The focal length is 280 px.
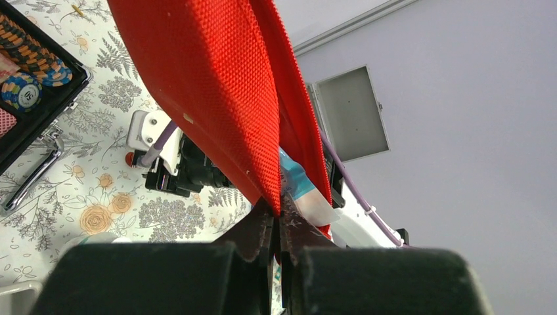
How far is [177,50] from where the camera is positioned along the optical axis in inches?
3.23

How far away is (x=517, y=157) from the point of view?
28.70 inches

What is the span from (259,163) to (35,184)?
0.366 meters

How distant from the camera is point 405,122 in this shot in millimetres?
855

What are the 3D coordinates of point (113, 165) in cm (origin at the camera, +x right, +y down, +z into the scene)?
(-24.5, 0.7, 41.2)

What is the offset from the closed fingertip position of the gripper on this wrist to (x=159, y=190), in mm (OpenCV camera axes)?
(-140, 17, 184)

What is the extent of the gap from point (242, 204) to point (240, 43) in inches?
22.49

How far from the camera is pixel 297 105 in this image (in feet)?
0.365

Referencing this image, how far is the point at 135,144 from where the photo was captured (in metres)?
0.285

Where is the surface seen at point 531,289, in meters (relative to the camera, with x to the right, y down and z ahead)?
(0.668, 0.341, 0.742)

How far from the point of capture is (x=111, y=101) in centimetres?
43.1

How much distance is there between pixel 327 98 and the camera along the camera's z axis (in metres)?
0.855

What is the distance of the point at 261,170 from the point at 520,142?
88.7cm

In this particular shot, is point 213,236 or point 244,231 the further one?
point 213,236

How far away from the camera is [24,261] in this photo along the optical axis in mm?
308

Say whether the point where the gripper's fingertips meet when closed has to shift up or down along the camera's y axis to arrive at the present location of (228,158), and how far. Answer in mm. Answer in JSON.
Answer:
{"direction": "up", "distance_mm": 19}

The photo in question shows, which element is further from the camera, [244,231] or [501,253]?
[501,253]

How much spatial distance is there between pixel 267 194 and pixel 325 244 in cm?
3.4

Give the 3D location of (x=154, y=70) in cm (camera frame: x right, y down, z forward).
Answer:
(-4.3, -3.1, 9.5)

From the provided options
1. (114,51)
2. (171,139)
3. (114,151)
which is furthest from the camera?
(114,51)

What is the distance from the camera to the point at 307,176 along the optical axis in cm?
13.1

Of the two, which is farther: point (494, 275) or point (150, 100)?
point (494, 275)

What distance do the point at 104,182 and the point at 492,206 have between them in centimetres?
91.6

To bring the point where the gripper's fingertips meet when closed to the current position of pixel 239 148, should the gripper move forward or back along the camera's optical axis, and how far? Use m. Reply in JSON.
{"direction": "back", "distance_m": 0.053}

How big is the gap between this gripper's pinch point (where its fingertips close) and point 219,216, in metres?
0.446

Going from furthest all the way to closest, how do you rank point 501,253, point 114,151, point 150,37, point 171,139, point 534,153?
point 501,253, point 534,153, point 114,151, point 171,139, point 150,37

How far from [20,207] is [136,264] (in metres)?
0.398
